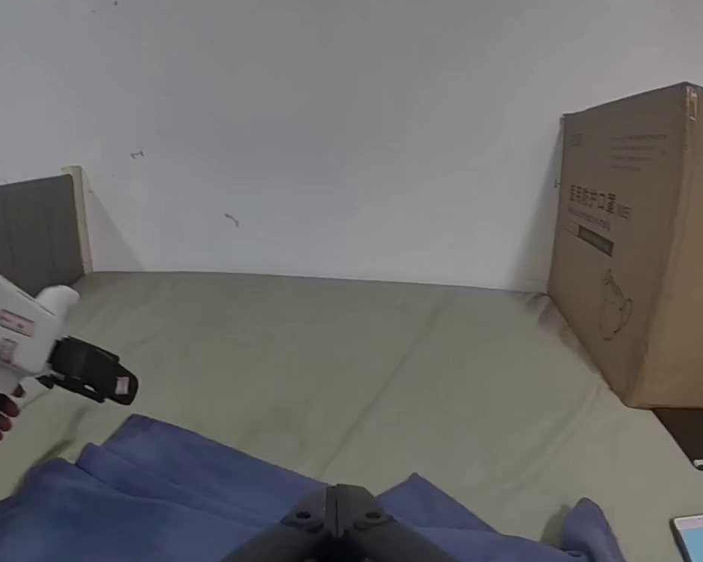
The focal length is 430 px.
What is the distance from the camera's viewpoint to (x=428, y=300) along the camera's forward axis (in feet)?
3.44

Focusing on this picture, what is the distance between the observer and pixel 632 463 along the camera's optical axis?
17.47 inches

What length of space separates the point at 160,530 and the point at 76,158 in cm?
141.4

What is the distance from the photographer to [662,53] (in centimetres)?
90.0

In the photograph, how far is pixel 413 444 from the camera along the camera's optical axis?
503mm

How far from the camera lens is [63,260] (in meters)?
1.21

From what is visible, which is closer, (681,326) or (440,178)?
(681,326)

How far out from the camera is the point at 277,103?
3.735 feet

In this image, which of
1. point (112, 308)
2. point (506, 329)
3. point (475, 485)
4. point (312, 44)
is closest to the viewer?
point (475, 485)

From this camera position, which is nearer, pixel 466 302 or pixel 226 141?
pixel 466 302

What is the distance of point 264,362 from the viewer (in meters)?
0.71

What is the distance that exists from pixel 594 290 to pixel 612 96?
1.978 ft

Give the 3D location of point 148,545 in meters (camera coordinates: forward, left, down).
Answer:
(0.312, 0.186, 0.241)

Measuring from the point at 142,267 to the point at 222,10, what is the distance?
0.87 metres

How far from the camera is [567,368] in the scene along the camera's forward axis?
0.71m

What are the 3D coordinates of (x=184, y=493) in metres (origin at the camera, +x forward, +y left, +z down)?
(0.383, 0.173, 0.218)

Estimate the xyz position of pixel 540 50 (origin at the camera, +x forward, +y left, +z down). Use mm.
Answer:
(980, -509, -626)

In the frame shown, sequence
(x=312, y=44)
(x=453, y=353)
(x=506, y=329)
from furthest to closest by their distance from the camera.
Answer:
(x=312, y=44) → (x=506, y=329) → (x=453, y=353)

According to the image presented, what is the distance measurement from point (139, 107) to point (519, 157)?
115.9 cm

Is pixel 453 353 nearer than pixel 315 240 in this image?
Yes

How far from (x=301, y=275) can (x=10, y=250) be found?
0.89 metres

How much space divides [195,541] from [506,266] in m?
1.05

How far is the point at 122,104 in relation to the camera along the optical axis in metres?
1.20
